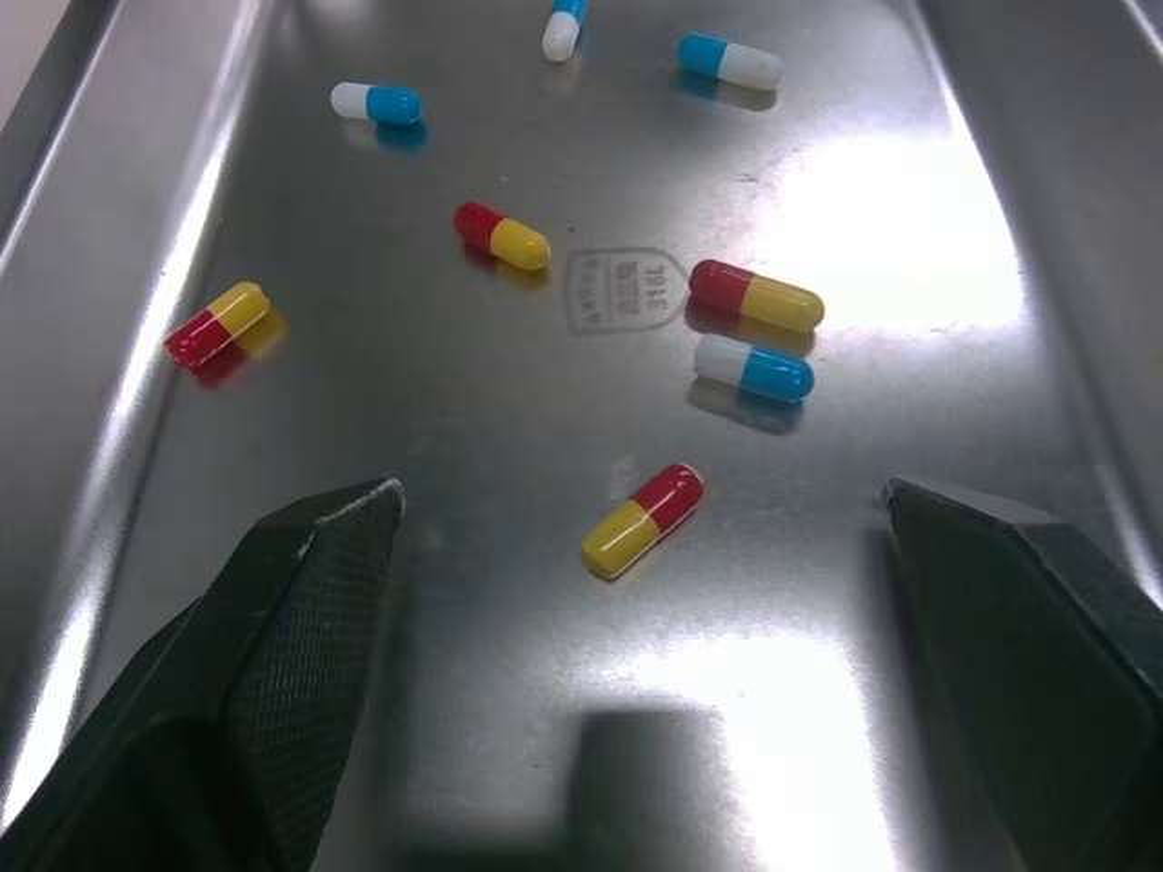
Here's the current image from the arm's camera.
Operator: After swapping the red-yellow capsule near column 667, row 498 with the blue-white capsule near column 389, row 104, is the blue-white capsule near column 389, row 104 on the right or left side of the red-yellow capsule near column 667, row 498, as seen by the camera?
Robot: right
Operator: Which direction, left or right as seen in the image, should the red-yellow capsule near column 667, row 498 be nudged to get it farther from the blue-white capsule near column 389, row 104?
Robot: right
